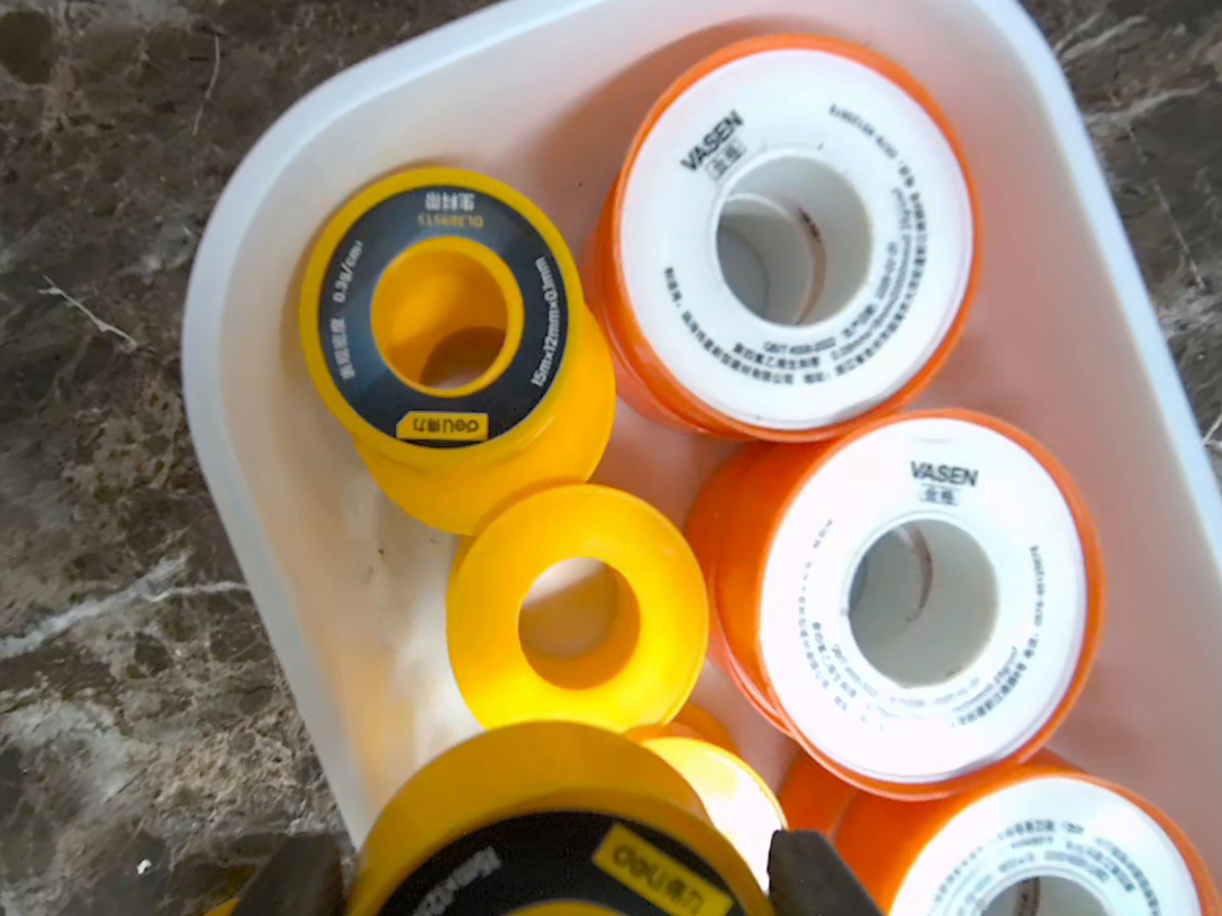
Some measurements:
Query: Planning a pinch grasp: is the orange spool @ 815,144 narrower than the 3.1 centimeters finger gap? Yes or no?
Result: no
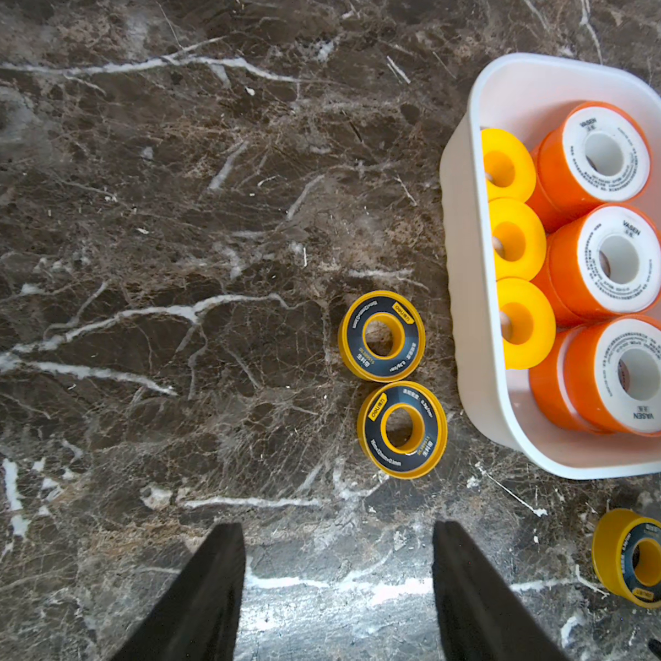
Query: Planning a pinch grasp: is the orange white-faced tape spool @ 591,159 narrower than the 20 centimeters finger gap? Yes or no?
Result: yes
